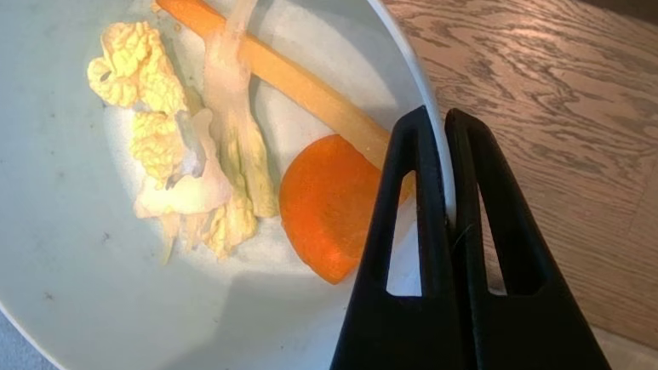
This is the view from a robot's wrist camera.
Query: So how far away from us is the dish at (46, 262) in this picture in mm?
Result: 160
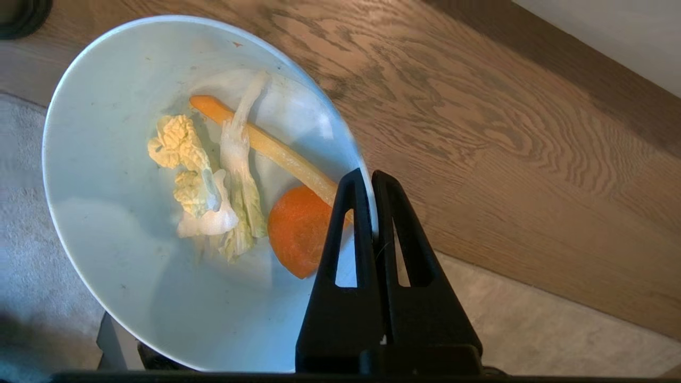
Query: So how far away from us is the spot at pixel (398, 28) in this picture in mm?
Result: 564
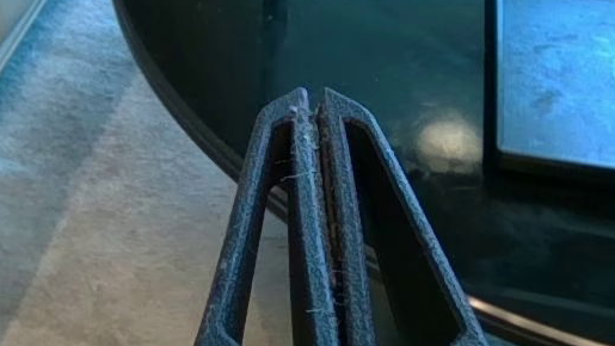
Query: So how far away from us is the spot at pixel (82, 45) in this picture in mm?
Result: 1242
